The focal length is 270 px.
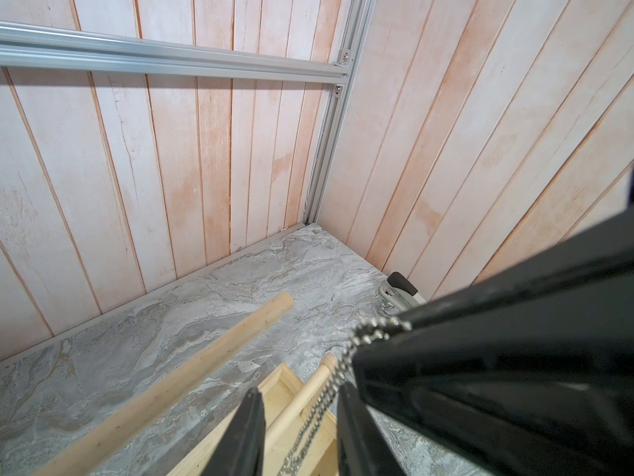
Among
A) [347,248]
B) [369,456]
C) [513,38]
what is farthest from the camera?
[347,248]

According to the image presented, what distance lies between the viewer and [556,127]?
0.467 m

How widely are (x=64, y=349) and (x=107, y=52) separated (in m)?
0.396

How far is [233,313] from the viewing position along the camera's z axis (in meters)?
0.501

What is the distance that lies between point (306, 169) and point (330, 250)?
209 mm

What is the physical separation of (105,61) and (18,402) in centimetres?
42.0

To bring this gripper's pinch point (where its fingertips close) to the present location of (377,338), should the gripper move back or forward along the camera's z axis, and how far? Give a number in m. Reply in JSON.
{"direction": "back", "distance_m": 0.021}

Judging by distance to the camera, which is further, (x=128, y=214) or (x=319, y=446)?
(x=128, y=214)

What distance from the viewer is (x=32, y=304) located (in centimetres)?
35.2

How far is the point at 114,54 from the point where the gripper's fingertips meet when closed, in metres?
0.397

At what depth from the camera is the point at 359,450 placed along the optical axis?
0.212 ft

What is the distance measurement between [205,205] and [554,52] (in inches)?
24.62

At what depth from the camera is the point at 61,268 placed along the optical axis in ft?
1.179

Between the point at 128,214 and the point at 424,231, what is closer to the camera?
the point at 128,214

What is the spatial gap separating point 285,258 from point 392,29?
507mm

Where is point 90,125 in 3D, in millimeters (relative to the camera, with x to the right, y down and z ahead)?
(-283, -131, 316)

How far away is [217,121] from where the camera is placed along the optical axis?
448 mm

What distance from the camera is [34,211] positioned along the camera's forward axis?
0.309 metres

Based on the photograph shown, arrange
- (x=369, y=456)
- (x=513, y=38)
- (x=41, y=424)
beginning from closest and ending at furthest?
(x=369, y=456) < (x=41, y=424) < (x=513, y=38)

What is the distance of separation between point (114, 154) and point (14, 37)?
0.136 m

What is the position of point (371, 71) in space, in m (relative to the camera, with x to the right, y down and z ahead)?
(0.117, -0.343, 0.604)

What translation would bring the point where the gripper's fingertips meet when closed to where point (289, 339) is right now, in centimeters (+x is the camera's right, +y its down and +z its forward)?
(-4.7, 12.6, 39.8)

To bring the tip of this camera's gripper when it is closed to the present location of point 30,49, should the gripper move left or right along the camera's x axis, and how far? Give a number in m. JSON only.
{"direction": "left", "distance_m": 0.275}

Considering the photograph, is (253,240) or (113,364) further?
(253,240)

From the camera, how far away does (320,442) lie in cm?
37.9

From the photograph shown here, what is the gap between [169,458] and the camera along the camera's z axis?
0.324m

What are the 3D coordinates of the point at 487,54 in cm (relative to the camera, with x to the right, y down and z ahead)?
(29.3, -29.8, 48.8)
